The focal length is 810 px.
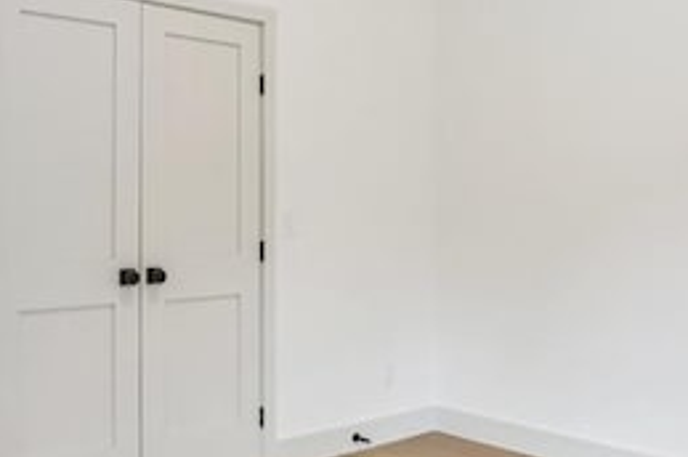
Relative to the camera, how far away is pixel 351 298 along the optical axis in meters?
4.32

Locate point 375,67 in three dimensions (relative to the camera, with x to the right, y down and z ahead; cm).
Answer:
(16, -88, 443)

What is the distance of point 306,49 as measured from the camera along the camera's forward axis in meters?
4.09

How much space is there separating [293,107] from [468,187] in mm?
1152

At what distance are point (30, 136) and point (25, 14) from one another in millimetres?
476

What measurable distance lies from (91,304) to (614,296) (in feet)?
7.95

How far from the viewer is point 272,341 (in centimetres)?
393

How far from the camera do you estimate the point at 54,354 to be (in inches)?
126

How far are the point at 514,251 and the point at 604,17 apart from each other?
4.12 ft

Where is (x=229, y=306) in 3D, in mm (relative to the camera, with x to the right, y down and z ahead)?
(-549, 368, 3796)

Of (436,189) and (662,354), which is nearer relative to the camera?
(662,354)

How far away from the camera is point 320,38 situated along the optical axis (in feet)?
13.6

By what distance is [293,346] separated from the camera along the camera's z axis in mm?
4047

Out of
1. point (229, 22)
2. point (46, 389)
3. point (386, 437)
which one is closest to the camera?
point (46, 389)

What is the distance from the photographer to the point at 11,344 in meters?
3.07

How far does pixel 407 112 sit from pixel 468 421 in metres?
1.75

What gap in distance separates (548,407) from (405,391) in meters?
0.79

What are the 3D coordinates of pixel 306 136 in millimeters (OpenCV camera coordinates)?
(-200, -468, 4095)

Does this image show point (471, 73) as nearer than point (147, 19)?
No

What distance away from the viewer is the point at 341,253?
4260mm

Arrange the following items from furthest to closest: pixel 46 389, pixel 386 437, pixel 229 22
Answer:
pixel 386 437 → pixel 229 22 → pixel 46 389

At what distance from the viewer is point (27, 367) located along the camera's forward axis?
312 cm
